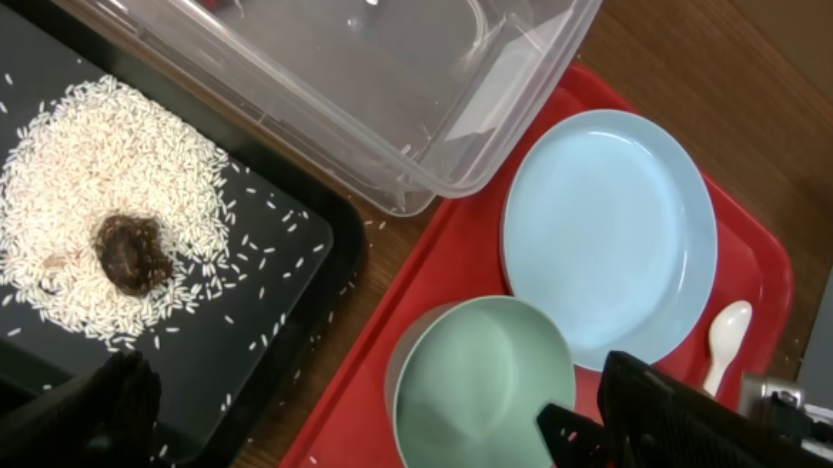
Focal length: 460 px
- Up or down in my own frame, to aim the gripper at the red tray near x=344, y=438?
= down
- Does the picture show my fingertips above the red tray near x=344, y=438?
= yes
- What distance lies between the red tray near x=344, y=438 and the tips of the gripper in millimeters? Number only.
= 218
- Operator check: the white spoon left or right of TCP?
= right
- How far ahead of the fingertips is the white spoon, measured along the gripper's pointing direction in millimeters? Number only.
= 219
